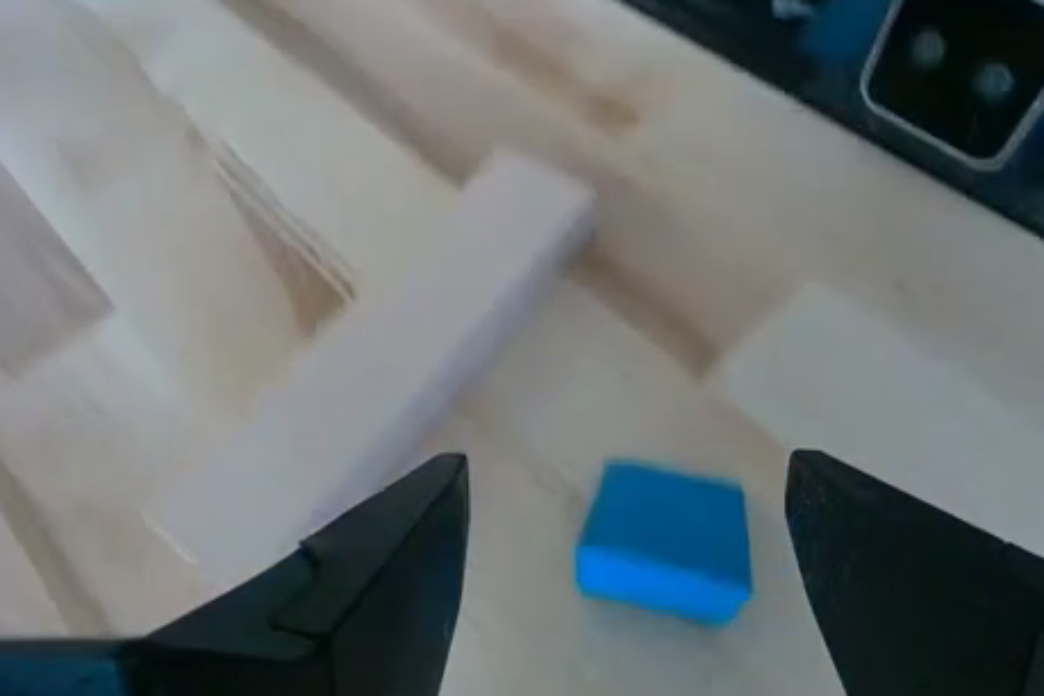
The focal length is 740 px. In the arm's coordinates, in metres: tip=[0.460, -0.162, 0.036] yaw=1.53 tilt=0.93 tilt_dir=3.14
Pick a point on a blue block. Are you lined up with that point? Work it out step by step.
Blue block: at (665, 535)
Where the gripper would land, going straight down: (638, 546)
Offset right in the picture ~ 0.005 m
Offset up in the picture ~ 0.002 m
Picture right, in the arm's axes = (cos(yaw), sin(yaw)) = (cos(1.53), sin(1.53)) = (0.041, 0.999)
Picture up, in the arm's axes = (-sin(yaw), cos(yaw)) = (-0.999, 0.041)
Move = offset right * picture right + offset up * picture up = 0.005 * (0.041, 0.999) + 0.002 * (-0.999, 0.041) = (-0.002, 0.005) m
Goal = tip + move = (0.460, -0.162) + (-0.002, 0.005) = (0.458, -0.157) m
Length of the move = sqrt((-0.002)**2 + 0.005**2) = 0.005 m
Lined up (within 0.02 m)? 0.005 < 0.02, so yes
